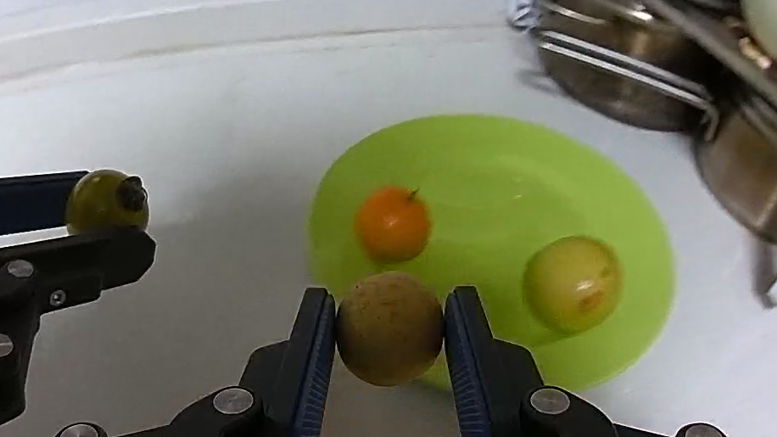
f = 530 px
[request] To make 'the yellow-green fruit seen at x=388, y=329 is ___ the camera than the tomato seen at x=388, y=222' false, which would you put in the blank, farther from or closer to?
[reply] Farther from.
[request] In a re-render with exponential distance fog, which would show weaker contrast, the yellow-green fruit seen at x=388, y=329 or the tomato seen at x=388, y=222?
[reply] The tomato.
